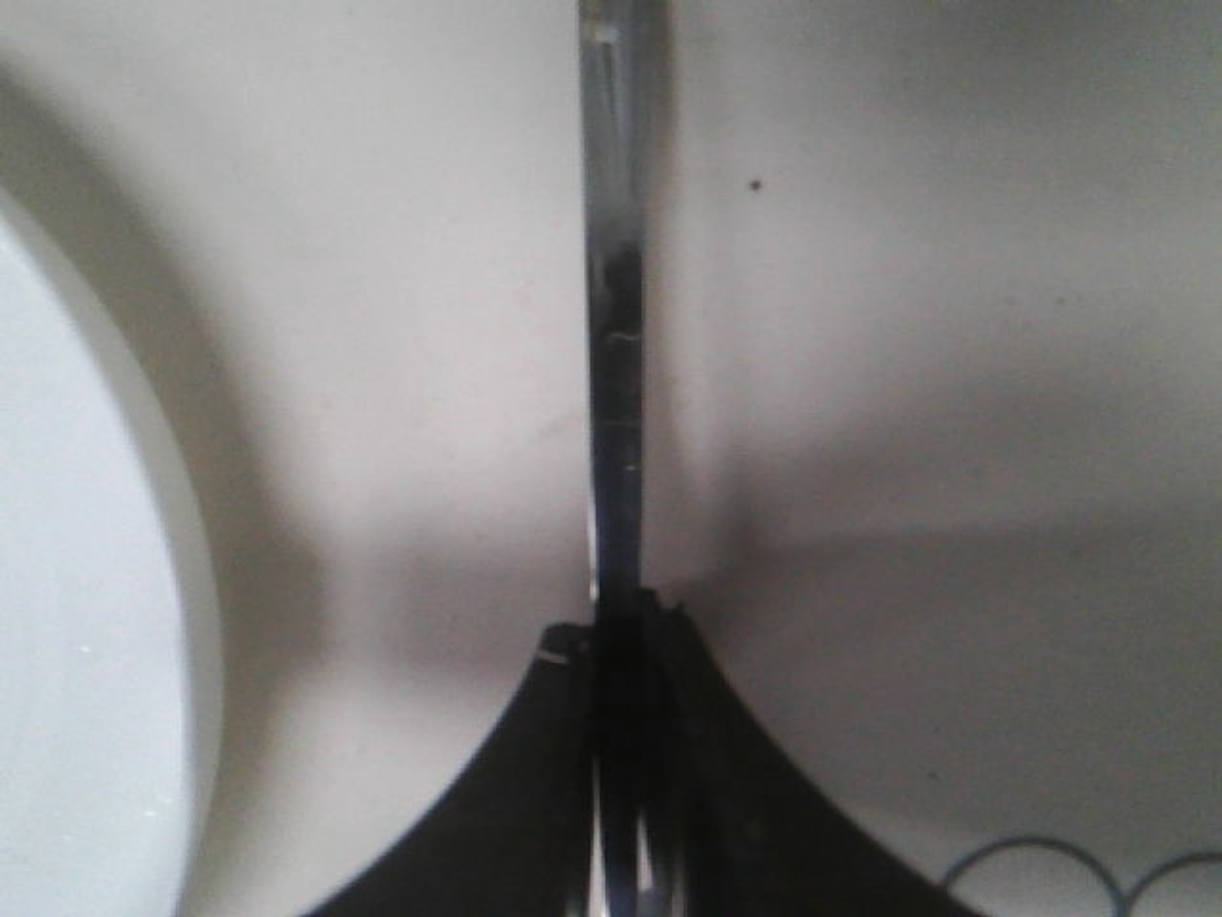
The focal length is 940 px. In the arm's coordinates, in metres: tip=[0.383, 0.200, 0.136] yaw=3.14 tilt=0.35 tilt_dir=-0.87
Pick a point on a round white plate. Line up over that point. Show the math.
Round white plate: at (107, 606)
Where the gripper would land: (649, 661)
Offset right in the image ≈ -0.078 m
Offset up in the image ≈ 0.008 m
Image right, in the arm's axes = (cos(yaw), sin(yaw)) = (cos(3.14), sin(3.14)) = (-1.000, 0.002)
Image up, in the arm's axes = (-sin(yaw), cos(yaw)) = (-0.002, -1.000)
Move = offset right × image right + offset up × image up = -0.078 × (-1.000, 0.002) + 0.008 × (-0.002, -1.000) = (0.078, -0.008) m
Target = tip + move = (0.383, 0.200) + (0.078, -0.008) = (0.461, 0.192) m
Length of the move = √(0.078² + (-0.008)²) = 0.078 m
Lined up before moving (within 0.02 m)? 0.078 ≥ 0.02, so no
